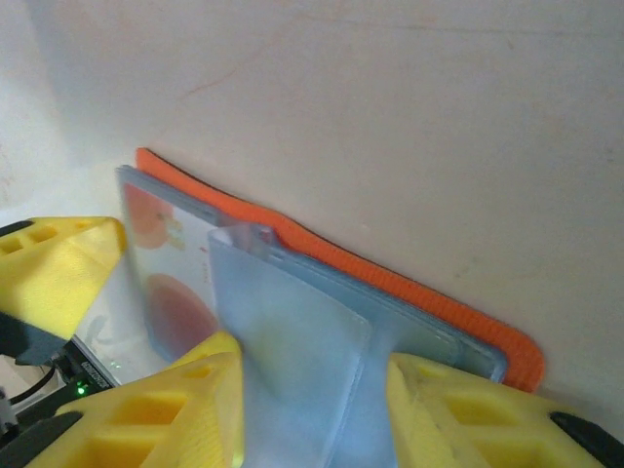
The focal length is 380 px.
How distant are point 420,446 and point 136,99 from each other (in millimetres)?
138

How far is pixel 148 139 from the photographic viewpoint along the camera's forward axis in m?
0.14

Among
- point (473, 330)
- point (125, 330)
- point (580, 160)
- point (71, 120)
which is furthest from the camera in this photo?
point (125, 330)

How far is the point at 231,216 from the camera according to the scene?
0.12m

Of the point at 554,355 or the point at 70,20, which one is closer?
the point at 554,355

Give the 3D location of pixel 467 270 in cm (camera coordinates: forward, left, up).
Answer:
(7.7, -3.2, -0.7)

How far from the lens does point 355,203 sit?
0.09 meters

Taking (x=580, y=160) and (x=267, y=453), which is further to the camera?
(x=267, y=453)

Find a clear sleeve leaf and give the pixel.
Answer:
(293, 341)

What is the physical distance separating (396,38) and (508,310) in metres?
0.06

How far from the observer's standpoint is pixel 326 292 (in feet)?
0.33

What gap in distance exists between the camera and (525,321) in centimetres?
7.3

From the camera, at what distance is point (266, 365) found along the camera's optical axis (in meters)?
0.12

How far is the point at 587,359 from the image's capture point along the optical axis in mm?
68

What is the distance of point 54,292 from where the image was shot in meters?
0.16

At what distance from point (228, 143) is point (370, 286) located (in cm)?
5.8

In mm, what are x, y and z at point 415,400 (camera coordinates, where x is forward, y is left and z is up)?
(72, -20, -32)
